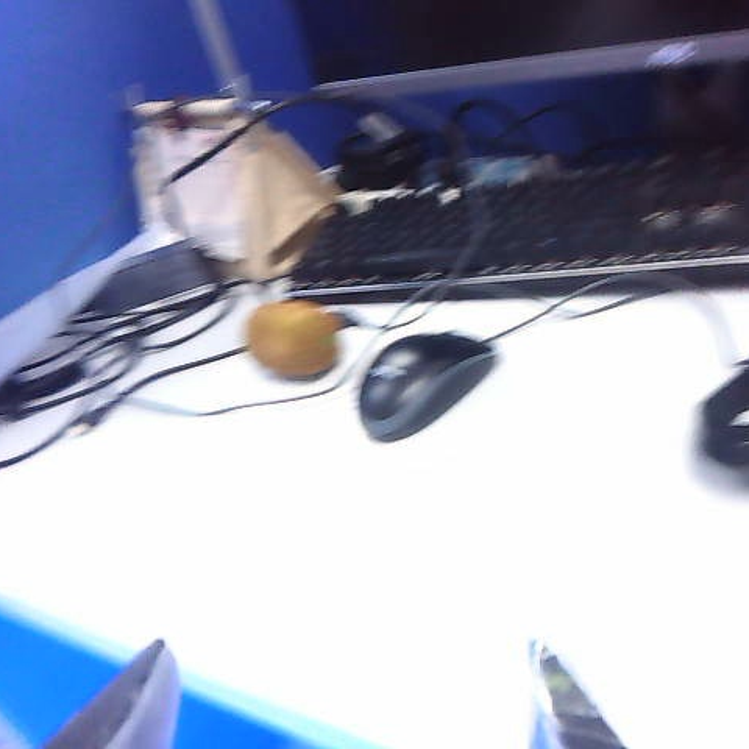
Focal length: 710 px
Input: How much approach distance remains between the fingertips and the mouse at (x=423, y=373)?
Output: roughly 298 mm
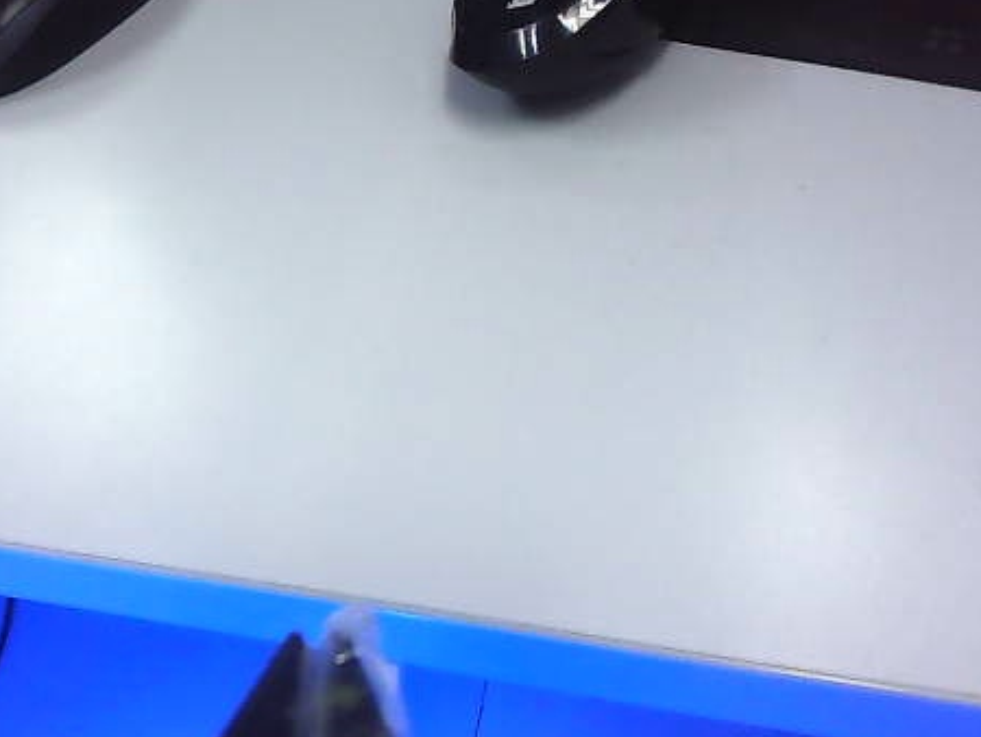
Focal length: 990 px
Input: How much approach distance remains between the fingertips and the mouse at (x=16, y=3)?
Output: roughly 278 mm
